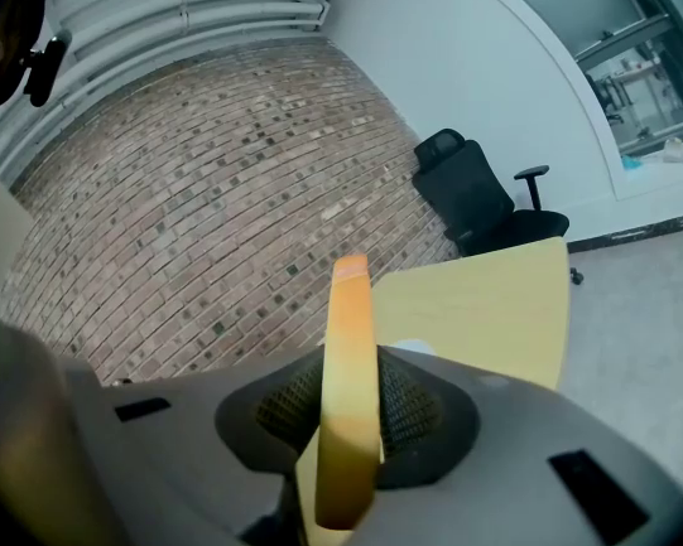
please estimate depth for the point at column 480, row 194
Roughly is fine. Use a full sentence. The distance between the lens and the point at column 480, row 194 is 98 cm.
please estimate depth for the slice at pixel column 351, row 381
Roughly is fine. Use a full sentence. The distance between the lens and the slice at pixel column 351, row 381 is 9 cm.
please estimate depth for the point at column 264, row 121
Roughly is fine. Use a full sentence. The distance between the lens and the point at column 264, row 121 is 80 cm.
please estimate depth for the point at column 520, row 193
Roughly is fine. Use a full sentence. The distance between the lens and the point at column 520, row 193 is 92 cm.
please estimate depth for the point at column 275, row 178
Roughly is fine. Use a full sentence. The distance between the lens and the point at column 275, row 178 is 81 cm.
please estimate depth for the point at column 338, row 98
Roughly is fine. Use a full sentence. The distance between the lens and the point at column 338, row 98 is 98 cm.
